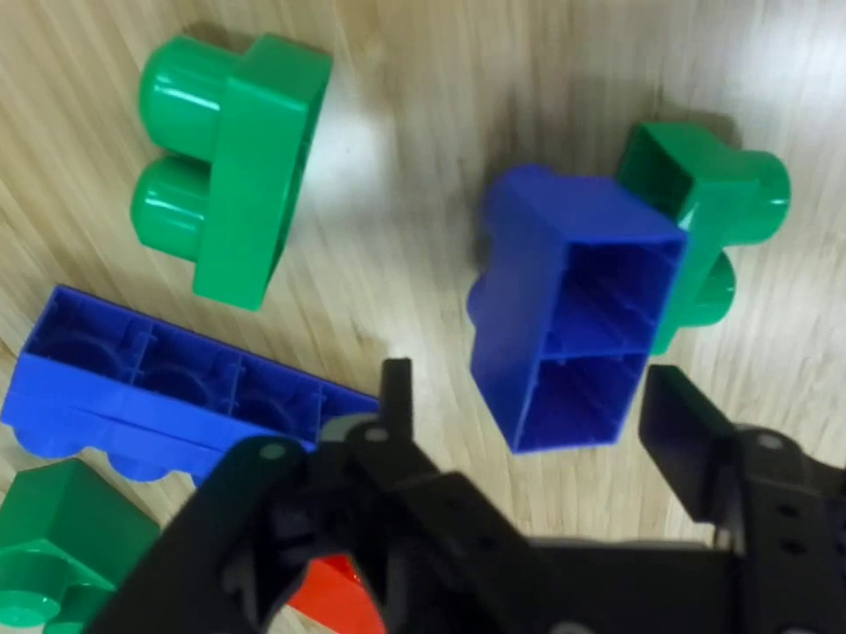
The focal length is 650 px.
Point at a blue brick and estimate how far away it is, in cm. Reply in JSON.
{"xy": [518, 295], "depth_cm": 16.2}
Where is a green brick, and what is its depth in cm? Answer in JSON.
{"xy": [703, 219], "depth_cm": 15.8}
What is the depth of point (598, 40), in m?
0.16
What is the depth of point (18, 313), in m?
0.22
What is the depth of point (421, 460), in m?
0.11
